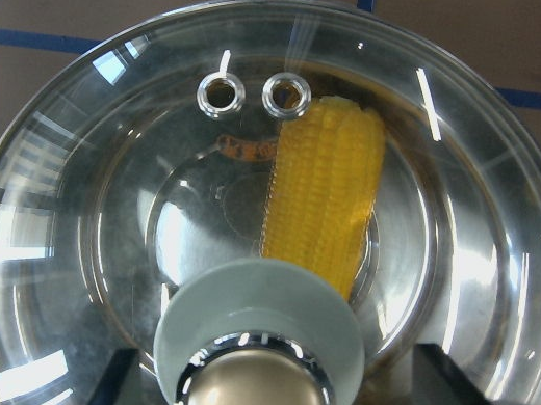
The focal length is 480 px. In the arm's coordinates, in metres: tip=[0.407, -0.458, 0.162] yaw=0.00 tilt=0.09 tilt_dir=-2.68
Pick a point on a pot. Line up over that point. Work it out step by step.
Pot: at (123, 186)
Where the gripper would land: (274, 358)
Gap right in the image ≈ -0.078 m
Gap up in the image ≈ 0.046 m
Image right, in the arm's axes = (cos(yaw), sin(yaw)) = (cos(0.00), sin(0.00)) = (1.000, 0.000)
Image up, in the arm's axes = (-sin(yaw), cos(yaw)) = (0.000, 1.000)
Move = gap right × image right + gap up × image up = -0.078 × (1.000, 0.000) + 0.046 × (0.000, 1.000) = (-0.078, 0.046) m
New position = tip + move = (0.407, -0.458) + (-0.078, 0.046) = (0.329, -0.412) m
Length of the move = √((-0.078)² + 0.046²) = 0.091 m
Lined up already (within 0.02 m)? 0.091 ≥ 0.02, so no
